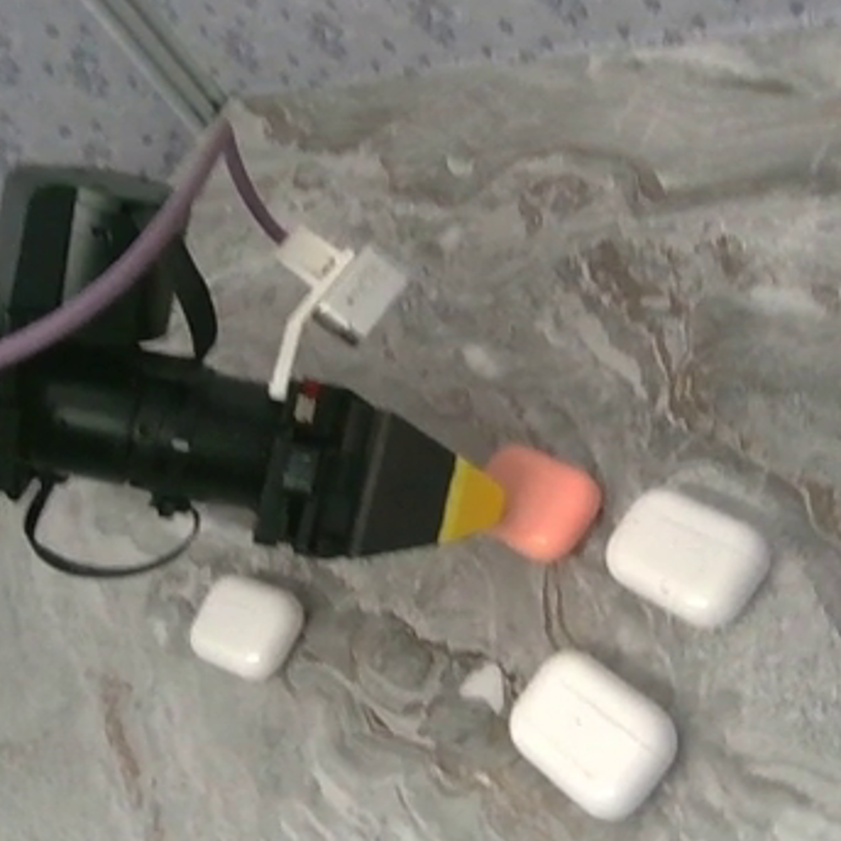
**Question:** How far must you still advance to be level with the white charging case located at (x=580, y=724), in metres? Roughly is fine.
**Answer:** Still 0.18 metres.

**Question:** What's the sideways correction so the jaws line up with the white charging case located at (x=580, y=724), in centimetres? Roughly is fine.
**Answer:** 7 centimetres to the right, approximately.

